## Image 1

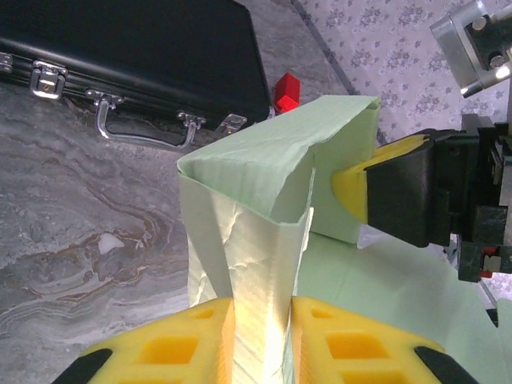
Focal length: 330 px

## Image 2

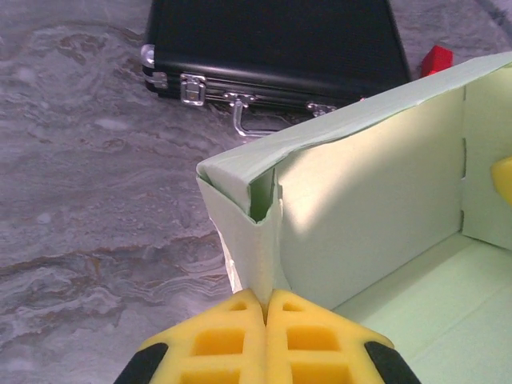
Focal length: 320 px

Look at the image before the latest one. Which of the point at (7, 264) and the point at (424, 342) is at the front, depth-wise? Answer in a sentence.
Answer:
It looks like the point at (424, 342) is nearer.
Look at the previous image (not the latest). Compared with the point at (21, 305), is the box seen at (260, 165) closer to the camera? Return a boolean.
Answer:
True
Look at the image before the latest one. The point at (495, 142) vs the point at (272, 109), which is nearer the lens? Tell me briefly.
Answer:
Should be the point at (495, 142).
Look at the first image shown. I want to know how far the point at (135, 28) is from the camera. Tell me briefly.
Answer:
34.2 cm or so.
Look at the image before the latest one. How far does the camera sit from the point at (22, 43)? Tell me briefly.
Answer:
About 26.6 cm.
